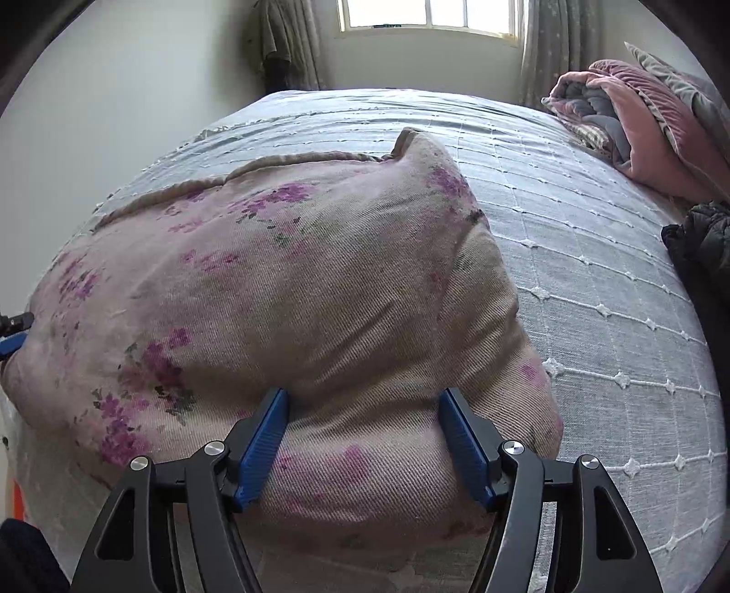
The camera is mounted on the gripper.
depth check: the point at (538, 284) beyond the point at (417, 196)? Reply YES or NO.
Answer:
YES
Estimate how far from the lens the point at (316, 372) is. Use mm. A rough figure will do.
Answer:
118 mm
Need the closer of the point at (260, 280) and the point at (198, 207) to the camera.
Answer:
the point at (260, 280)
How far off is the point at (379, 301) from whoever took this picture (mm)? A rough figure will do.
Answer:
127 mm
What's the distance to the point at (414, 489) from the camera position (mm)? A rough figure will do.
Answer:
84 mm
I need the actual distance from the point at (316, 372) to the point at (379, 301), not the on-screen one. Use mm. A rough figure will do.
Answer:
42 mm
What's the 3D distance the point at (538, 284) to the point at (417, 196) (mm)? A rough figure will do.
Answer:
143 mm
